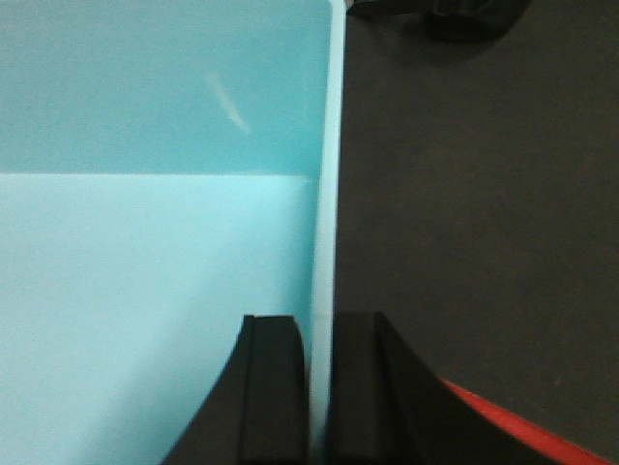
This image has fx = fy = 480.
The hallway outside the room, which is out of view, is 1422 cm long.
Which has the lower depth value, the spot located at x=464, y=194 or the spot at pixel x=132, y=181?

the spot at pixel x=132, y=181

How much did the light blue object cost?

Can't tell from a photo.

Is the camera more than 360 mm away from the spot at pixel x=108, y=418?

nope

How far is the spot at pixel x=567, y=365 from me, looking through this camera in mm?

468 mm

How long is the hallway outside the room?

The hallway is 1422 cm long.

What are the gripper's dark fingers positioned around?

The light blue object's thin edge.

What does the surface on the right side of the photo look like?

It is a plain, very dark, nearly black surface.

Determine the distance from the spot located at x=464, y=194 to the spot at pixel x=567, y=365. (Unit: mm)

208 mm

